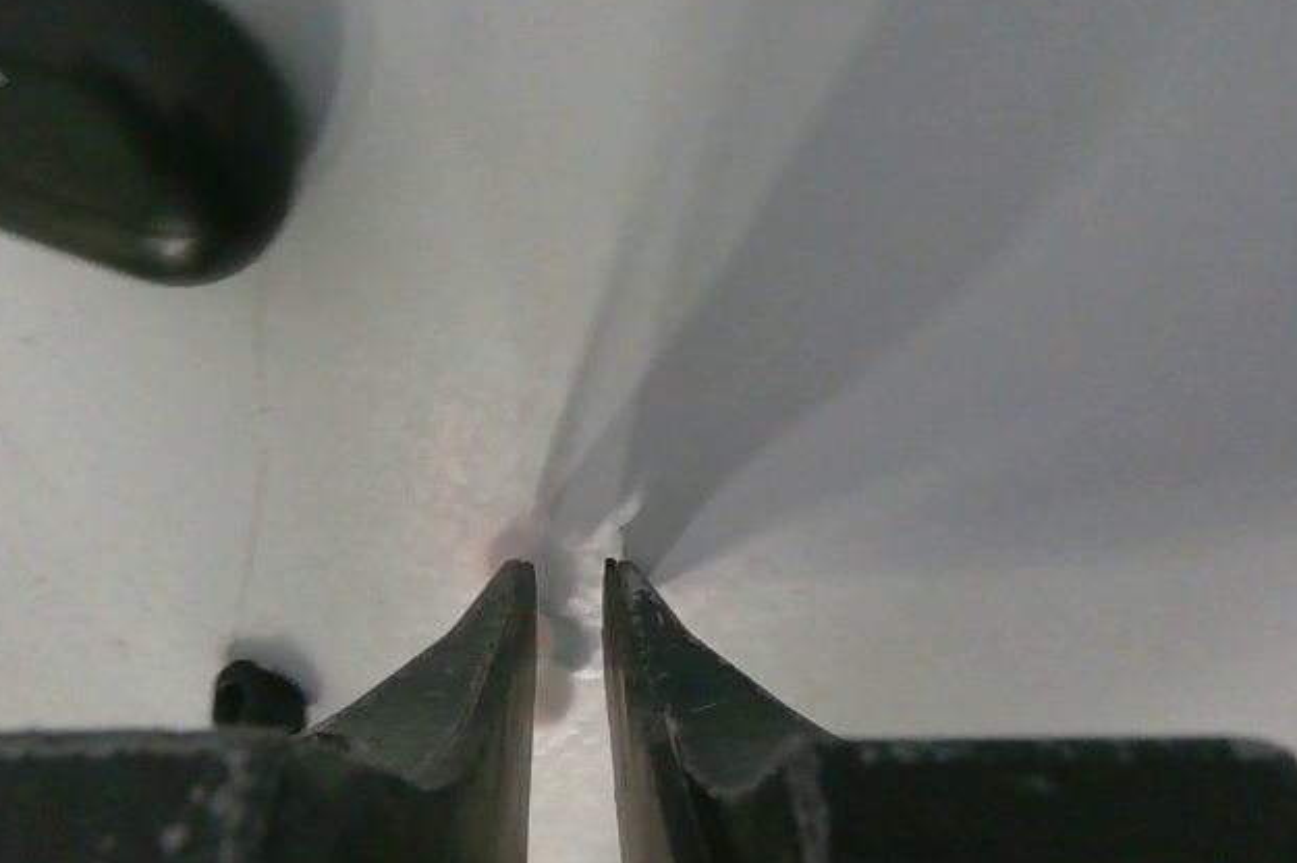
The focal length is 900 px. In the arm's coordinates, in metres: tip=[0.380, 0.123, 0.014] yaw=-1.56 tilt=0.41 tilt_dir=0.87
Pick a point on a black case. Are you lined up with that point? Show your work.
Black case: at (50, 108)
Going straight down, the gripper lands at: (576, 566)
Error right in the picture ≈ -0.056 m
Error up in the picture ≈ 0.076 m
Picture right, in the arm's axes = (cos(yaw), sin(yaw)) = (cos(-1.56), sin(-1.56)) = (0.011, -1.000)
Picture up, in the arm's axes = (-sin(yaw), cos(yaw)) = (1.000, 0.011)
Move = error right · picture right + error up · picture up = -0.056 · (0.011, -1.000) + 0.076 · (1.000, 0.011) = (0.075, 0.057) m
Target = tip + move = (0.380, 0.123) + (0.075, 0.057) = (0.455, 0.180) m
Distance to move = √(0.075² + 0.057²) = 0.094 m
Lined up (within 0.02 m)? 0.094 ≥ 0.02, so no
